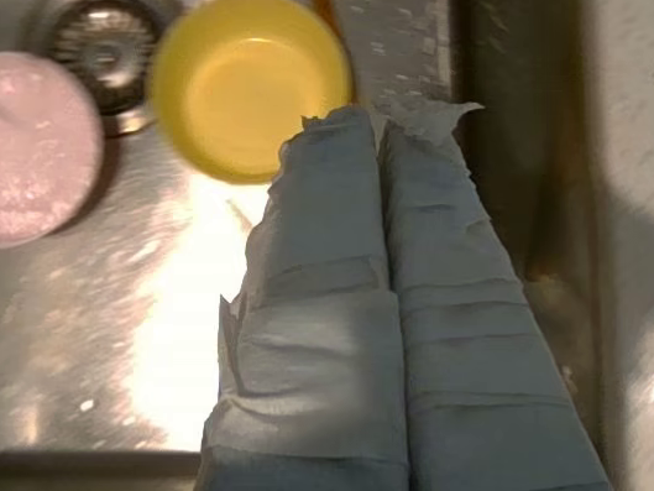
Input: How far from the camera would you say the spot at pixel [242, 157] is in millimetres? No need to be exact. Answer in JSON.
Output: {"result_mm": 507}
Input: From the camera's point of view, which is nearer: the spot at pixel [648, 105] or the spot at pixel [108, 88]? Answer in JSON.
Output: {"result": "spot at pixel [648, 105]"}
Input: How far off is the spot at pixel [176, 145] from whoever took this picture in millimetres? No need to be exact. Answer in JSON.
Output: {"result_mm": 499}
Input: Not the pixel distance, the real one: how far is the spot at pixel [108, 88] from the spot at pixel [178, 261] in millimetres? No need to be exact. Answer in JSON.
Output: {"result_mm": 125}
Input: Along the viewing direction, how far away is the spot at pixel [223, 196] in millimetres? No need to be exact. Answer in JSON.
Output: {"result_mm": 513}
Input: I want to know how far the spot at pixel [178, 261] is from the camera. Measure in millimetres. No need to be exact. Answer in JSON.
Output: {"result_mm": 511}
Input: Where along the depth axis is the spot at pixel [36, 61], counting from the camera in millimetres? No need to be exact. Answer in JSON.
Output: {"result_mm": 477}
